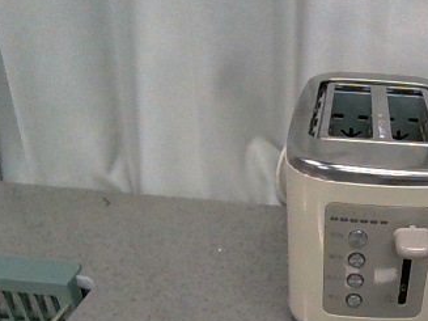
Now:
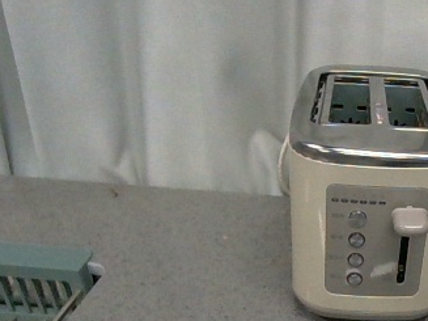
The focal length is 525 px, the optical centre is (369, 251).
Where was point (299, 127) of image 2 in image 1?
[296, 142]
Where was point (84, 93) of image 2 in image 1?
[75, 98]
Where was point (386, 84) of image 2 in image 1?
[389, 93]
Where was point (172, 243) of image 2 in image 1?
[165, 254]
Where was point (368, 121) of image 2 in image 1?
[369, 133]
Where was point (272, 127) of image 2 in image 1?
[271, 135]
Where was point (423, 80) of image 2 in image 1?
[427, 90]
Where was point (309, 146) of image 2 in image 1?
[307, 162]
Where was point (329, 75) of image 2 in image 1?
[329, 83]
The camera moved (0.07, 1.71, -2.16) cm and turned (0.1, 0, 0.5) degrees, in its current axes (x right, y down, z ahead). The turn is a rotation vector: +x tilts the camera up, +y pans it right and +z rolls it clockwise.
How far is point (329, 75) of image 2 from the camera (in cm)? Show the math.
Same point in image 1: (329, 83)
Lens distortion: small
Without the rotation = (329, 83) rotated by (-0.1, 0, -0.5) degrees = (328, 84)
Disparity in y = 84 − 75 = 9 px, too small to triangulate
Depth by eye ≈ 54.3 cm
